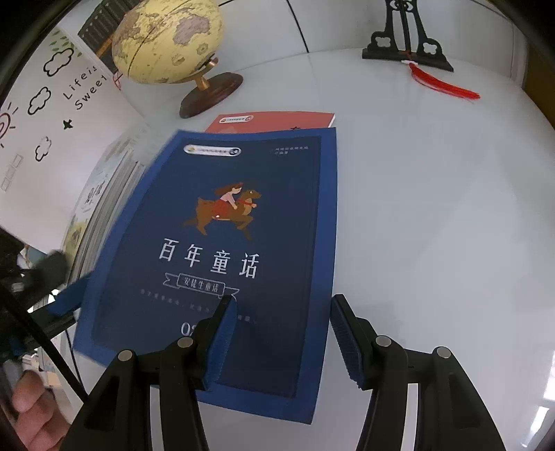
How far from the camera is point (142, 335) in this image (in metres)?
0.112

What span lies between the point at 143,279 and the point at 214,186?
9.2 cm

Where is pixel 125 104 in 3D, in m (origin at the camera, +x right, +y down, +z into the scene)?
(-0.468, -0.425, 0.406)

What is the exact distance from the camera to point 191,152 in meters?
0.185

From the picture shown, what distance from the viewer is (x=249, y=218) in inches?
5.79

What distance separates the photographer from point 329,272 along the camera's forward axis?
0.406 feet

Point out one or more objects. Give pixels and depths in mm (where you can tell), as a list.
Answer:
- red tassel [443,86]
- black stand [406,45]
- red book [278,121]: 201 mm
- globe [167,42]
- white table [434,226]: 117 mm

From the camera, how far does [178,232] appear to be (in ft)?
0.480

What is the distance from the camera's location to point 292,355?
10.7 centimetres

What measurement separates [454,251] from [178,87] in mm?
603

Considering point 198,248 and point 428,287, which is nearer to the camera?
point 428,287

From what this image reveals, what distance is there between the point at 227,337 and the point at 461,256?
0.482 feet

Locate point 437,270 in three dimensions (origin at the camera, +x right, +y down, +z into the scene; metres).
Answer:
(0.098, 0.016, 0.107)

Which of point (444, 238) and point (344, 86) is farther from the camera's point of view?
point (344, 86)

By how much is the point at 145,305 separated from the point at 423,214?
199 mm

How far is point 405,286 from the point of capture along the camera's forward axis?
0.112 meters

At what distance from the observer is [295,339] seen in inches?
4.34
